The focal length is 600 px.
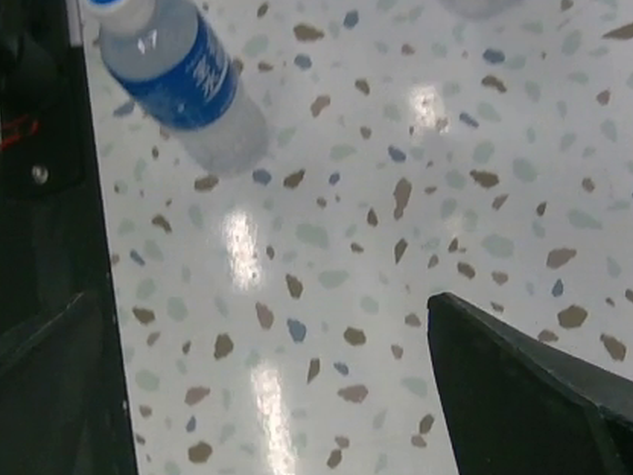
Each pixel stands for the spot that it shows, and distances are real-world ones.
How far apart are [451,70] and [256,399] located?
0.285 metres

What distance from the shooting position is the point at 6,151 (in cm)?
49.4

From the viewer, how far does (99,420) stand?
44.1 cm

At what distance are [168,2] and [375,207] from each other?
0.690 feet

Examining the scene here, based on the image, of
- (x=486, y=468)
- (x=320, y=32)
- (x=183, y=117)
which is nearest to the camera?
(x=486, y=468)

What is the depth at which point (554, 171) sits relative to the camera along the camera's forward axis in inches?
17.07

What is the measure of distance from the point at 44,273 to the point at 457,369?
1.388 ft

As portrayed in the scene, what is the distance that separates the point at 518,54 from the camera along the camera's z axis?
45.5 centimetres

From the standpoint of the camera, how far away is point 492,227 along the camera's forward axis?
432 millimetres

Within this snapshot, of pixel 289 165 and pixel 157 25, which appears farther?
pixel 289 165

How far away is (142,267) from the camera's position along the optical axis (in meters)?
0.465

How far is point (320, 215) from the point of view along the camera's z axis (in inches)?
17.80

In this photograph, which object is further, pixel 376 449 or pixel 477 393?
pixel 376 449

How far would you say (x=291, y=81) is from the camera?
478mm

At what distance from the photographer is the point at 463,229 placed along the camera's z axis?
43.5 cm

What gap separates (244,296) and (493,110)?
23.0cm

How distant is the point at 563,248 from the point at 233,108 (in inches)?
9.57

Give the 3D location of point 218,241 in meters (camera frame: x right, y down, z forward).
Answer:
(-0.076, 0.003, 0.460)

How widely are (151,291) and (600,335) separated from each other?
320 mm

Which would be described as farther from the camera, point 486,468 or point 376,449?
point 376,449

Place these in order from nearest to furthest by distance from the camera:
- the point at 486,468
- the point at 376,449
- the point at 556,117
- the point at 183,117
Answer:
the point at 486,468, the point at 183,117, the point at 376,449, the point at 556,117

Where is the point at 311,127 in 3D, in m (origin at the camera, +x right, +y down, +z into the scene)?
(-0.005, -0.086, 0.468)

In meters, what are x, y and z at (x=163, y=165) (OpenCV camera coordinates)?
(-0.125, -0.059, 0.481)
